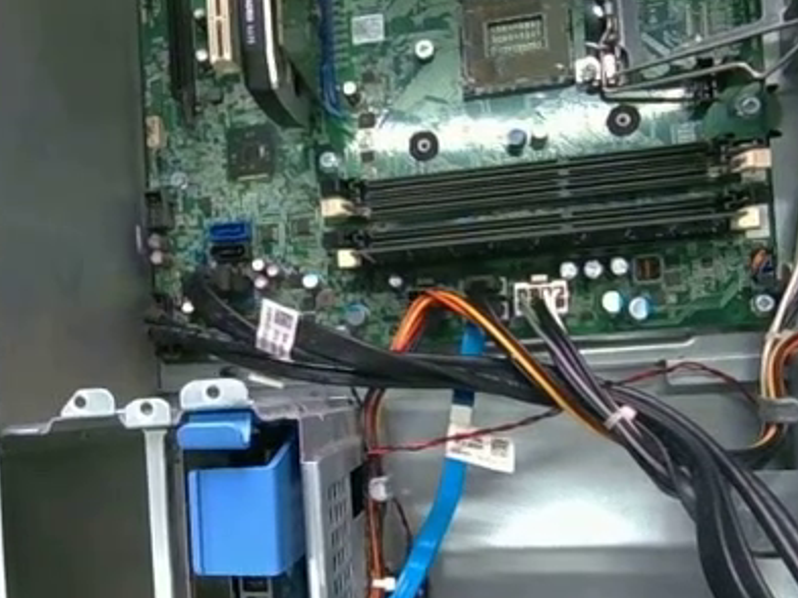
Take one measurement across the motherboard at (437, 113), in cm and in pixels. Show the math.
Actual span ≈ 25.2 cm
Endpoints: (145, 113), (776, 113)
Span in the image = 776 - 145 = 631 px
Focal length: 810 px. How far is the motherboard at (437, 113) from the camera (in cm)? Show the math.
Depth = focal length · actual span / span in the image = 810 · 25.2 / 631 = 32.3 cm
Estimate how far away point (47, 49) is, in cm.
26.6
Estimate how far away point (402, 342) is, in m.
0.285
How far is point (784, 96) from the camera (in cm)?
30.0
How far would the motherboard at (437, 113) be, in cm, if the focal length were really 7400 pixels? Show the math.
Depth = focal length · actual span / span in the image = 7400 · 25.2 / 631 = 295.5 cm
